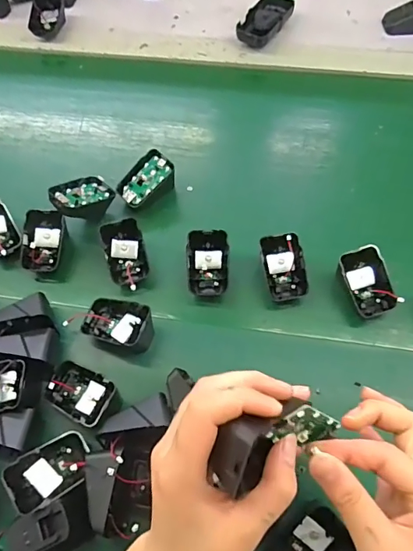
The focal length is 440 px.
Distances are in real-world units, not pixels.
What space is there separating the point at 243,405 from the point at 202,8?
692mm

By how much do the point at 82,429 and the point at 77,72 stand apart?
53.1 centimetres

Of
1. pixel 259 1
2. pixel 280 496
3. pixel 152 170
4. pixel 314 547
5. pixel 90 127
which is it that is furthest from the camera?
pixel 259 1

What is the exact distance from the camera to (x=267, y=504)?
233mm

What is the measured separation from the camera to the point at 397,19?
2.179ft

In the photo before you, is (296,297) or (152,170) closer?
(296,297)

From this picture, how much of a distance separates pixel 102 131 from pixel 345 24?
0.41 m

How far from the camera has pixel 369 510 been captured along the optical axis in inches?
9.17

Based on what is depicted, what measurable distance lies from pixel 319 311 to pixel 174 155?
0.27m

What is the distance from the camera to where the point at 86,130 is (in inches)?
23.71

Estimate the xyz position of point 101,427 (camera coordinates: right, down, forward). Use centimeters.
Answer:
(-9.1, 13.2, 38.0)

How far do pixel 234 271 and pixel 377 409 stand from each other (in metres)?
0.26

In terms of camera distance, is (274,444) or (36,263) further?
(36,263)

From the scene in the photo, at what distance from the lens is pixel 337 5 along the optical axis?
70.6 centimetres

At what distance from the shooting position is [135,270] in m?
0.48

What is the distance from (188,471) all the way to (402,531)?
11.6 cm

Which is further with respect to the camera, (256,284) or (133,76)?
(133,76)

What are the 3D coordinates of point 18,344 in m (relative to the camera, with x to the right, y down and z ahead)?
(-0.177, 0.065, 0.414)

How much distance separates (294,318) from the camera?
46.9 cm

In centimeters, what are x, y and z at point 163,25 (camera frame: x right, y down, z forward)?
(-6.7, -38.8, 69.5)

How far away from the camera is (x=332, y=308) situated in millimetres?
472

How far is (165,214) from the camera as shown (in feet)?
1.77

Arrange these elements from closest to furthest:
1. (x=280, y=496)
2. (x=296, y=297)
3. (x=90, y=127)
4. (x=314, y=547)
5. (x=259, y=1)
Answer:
(x=280, y=496)
(x=314, y=547)
(x=296, y=297)
(x=90, y=127)
(x=259, y=1)
